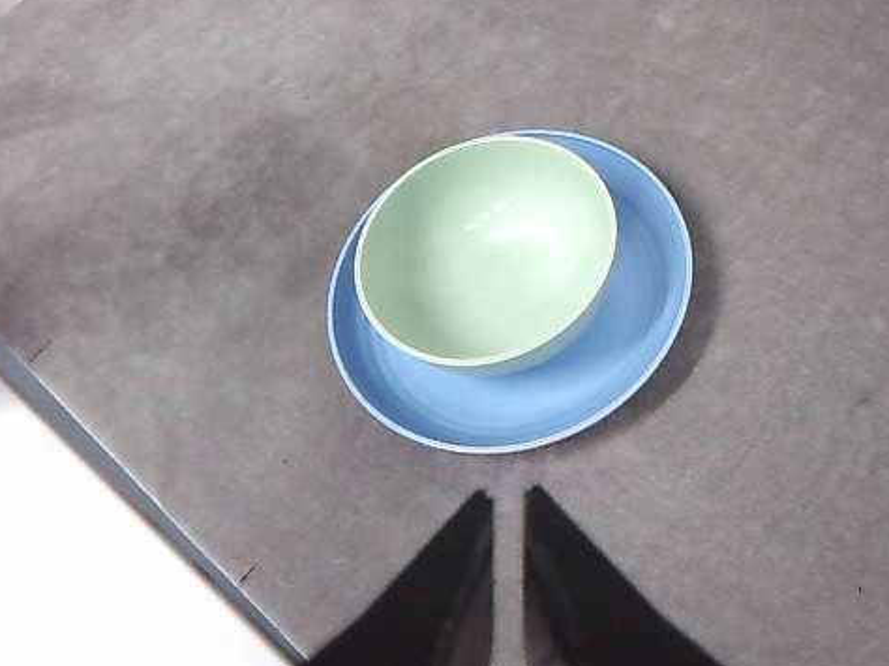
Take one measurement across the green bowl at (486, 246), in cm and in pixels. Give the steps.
True span ≈ 13.2 cm
Edges: (359, 242), (610, 262)
Span in the image = √((610 − 359)² + (262 − 242)²) = 252 px
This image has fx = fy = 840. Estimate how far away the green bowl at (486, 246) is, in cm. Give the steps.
Depth = focal length × true span / span in the image = 840 × 13.2 / 252 = 44.0 cm
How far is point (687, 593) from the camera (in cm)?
37.6
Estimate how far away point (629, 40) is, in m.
0.548
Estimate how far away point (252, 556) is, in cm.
43.6
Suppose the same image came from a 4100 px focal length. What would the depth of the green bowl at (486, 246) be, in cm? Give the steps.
Depth = focal length × true span / span in the image = 4100 × 13.2 / 252 = 214.8 cm
